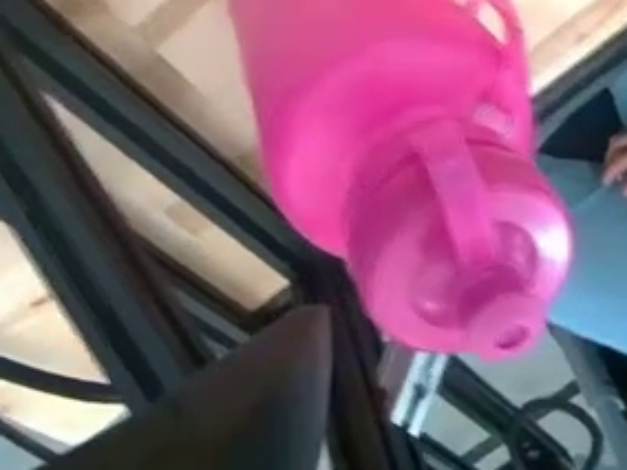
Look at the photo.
Which has the larger distance to the camera, the spot at (391,84) or the spot at (263,378)?
(1) the spot at (391,84)
(2) the spot at (263,378)
=> (1) the spot at (391,84)
How much more remote from the camera is the spot at (347,91) than the spot at (493,159)?
(1) 5.5 cm
(2) 0.7 cm
(3) 1.5 cm
(4) 2.8 cm
=> (4) 2.8 cm
Tell me the distance from the camera to the spot at (91,347).
(1) 13.0 cm
(2) 8.1 cm
(3) 20.9 cm
(4) 33.7 cm
=> (3) 20.9 cm
Which is at a greater distance from the camera, the spot at (312,16) or the spot at (444,118)?
(1) the spot at (312,16)
(2) the spot at (444,118)
=> (1) the spot at (312,16)
Let me check the distance from the spot at (391,84) to the spot at (263,378).
(1) 6.5 cm
(2) 4.0 cm
(3) 10.6 cm
=> (3) 10.6 cm
